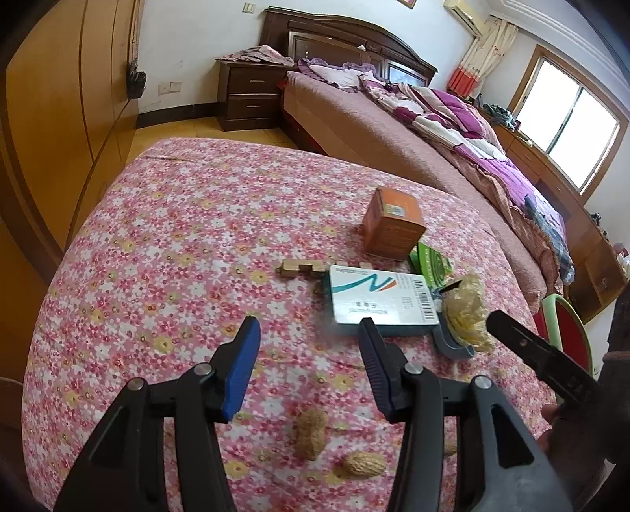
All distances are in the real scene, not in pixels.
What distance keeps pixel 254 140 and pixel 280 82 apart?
47.5 centimetres

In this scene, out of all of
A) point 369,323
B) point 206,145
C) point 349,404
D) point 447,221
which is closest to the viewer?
point 369,323

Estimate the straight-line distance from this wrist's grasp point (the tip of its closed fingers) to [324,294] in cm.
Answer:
5.6

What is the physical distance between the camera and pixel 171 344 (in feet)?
0.434

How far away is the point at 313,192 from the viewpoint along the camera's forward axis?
10.41 inches

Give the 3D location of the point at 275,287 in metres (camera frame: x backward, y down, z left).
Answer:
(-0.180, 0.020, 0.028)

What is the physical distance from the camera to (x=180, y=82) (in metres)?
1.218

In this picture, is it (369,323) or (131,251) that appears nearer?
(369,323)

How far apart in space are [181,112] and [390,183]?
1880mm

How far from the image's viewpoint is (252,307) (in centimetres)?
16.5

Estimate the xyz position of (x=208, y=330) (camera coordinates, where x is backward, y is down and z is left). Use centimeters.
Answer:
(-14.6, 4.7, 6.9)

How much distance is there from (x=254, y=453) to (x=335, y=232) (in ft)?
0.644

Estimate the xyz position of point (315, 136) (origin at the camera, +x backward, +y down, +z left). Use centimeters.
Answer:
(-125.0, -70.5, -2.1)

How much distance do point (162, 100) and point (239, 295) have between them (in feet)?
6.417

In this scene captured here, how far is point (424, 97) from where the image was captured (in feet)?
4.230

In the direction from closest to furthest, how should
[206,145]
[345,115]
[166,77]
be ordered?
[206,145], [345,115], [166,77]

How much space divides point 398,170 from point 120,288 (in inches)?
36.53

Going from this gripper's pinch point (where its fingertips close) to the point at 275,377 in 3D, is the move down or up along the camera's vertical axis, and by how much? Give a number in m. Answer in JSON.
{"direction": "down", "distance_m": 0.039}

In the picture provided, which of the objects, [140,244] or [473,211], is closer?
[140,244]

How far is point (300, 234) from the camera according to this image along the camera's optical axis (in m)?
0.218

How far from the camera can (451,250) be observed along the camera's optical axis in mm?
269

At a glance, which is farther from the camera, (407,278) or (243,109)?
(243,109)

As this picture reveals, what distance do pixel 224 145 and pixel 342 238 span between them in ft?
0.679

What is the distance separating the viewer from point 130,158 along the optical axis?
42.58 inches

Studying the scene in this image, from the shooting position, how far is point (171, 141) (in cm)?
27.2

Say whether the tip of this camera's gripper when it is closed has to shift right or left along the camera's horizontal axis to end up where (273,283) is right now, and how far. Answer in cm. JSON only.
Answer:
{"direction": "left", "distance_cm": 2.9}

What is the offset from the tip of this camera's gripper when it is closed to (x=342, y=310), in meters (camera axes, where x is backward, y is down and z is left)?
(-0.027, -0.001, -0.020)
